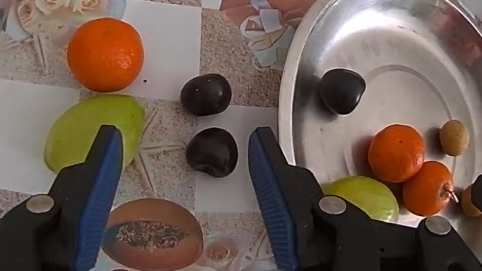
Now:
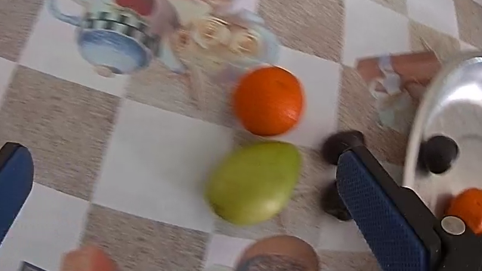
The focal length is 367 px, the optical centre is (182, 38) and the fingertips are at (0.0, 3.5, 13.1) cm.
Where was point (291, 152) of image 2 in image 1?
[127, 105]
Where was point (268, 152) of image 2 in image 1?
[94, 106]
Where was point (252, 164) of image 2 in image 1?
[75, 120]
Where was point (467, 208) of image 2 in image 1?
[389, 150]
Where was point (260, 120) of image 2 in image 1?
[89, 74]
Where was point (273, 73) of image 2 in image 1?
[101, 24]
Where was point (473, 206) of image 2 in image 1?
[395, 147]
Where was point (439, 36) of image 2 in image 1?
out of view
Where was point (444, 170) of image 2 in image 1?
[353, 109]
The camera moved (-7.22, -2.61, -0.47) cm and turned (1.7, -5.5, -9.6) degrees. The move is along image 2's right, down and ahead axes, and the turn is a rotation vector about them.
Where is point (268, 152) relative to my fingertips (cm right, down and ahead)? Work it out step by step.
In image 1: (94, 106)
Lens distortion: small
With the camera's turn undone = (94, 106) rotated by (-1.7, 5.5, 9.6) degrees = (119, 103)
Disparity in x = 119 − 268 = -149 px
Pixels from centre = 119 − 182 = -63 px
Depth = (focal length × move right − pixels from centre × move ahead) ÷ disparity = (367 × (-7.22) − (-63) × (-0.47)) ÷ (-149) = (-2649.74 − 29.61) ÷ (-149) = -2679.35 ÷ (-149) = 18.0 cm
Right of the camera ≈ 4.5 cm
Down from the camera ≈ 5.9 cm
From the fingertips = (right, down, depth) − fingertips = (4.5, 5.9, 18.0) − (0.0, 3.5, 13.1) = (4.5, 2.4, 4.9) cm
Is that point where the fingertips would close? no
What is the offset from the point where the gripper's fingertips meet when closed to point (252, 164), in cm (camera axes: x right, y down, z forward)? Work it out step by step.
In image 1: (75, 120)
Lens distortion: small
With the camera's turn undone = (75, 120) rotated by (-1.7, 5.5, 9.6) degrees = (99, 114)
Disparity in x = 99 − 252 = -153 px
Pixels from centre = 99 − 182 = -83 px
Depth = (focal length × move right − pixels from centre × move ahead) ÷ disparity = (367 × (-7.22) − (-83) × (-0.47)) ÷ (-153) = (-2649.74 − 39.01) ÷ (-153) = -2688.75 ÷ (-153) = 17.6 cm
Right of the camera ≈ 3.6 cm
Down from the camera ≈ 6.4 cm
From the fingertips = (right, down, depth) − fingertips = (3.6, 6.4, 17.6) − (0.0, 3.5, 13.1) = (3.6, 2.9, 4.5) cm
Is that point where the fingertips would close? no
